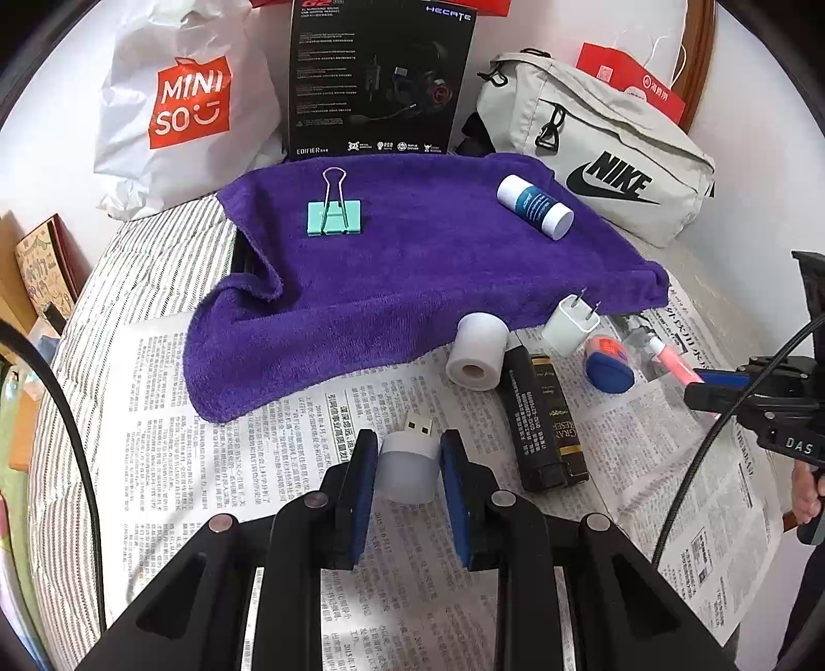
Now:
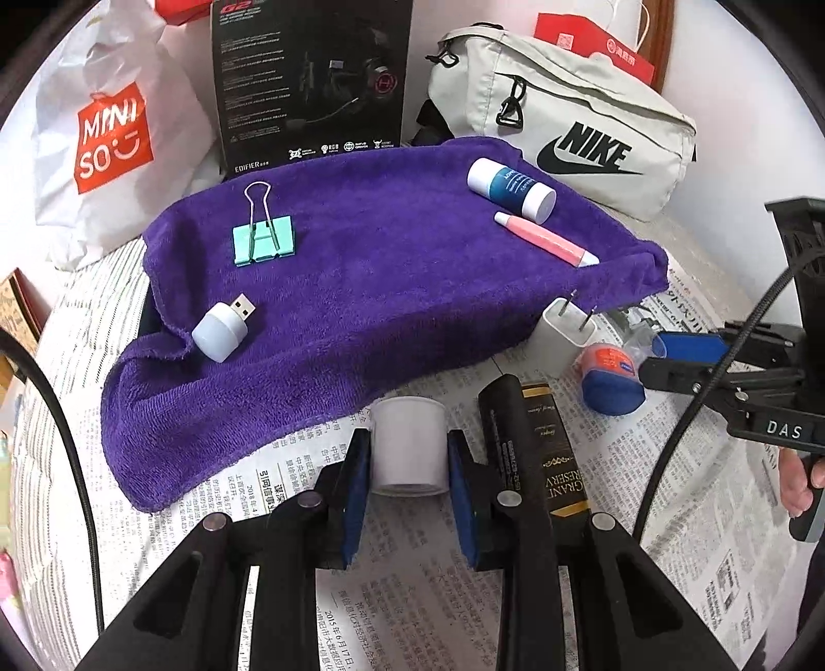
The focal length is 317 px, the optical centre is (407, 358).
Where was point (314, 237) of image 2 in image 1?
[377, 221]
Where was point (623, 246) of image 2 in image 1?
[631, 263]
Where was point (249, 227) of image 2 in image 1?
[323, 204]
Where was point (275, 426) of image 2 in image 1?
[346, 362]
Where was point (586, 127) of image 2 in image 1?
[613, 156]
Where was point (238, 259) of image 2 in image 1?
[310, 230]
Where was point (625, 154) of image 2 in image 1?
[645, 184]
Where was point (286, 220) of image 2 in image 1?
[357, 203]
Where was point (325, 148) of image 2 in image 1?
[381, 145]
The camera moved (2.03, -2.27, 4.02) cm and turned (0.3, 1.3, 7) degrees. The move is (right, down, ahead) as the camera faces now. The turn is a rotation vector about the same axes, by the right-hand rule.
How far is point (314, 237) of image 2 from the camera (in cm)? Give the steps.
In image 1: (377, 221)
Lens distortion: too large to triangulate
Estimated depth ≈ 20.4 cm
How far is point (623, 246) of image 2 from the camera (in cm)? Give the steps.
In image 1: (631, 263)
Lens distortion: too large to triangulate
Estimated depth ≈ 19.8 cm
